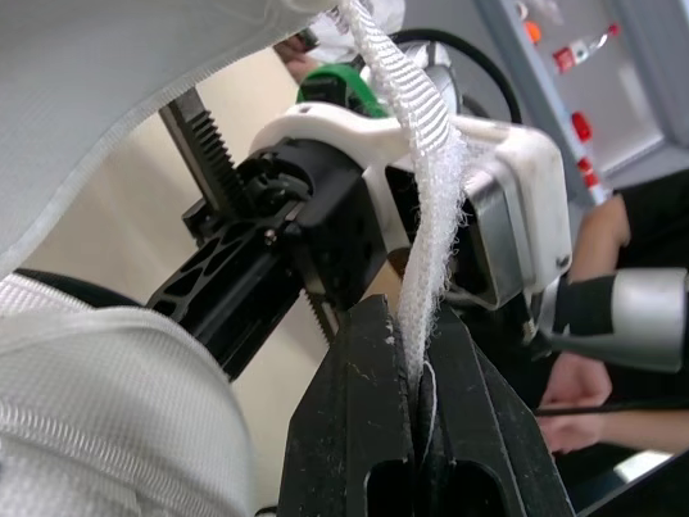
Looking at this photo, is the spot at x=492, y=175 farther from the camera than the spot at x=447, y=161?
A. No
B. Yes
B
Is the spot at x=204, y=189 more distant from the camera than 8 centimetres?
A. Yes
B. No
A
Range to the spot at x=177, y=121?
A. 14 centimetres
B. 10 centimetres
A
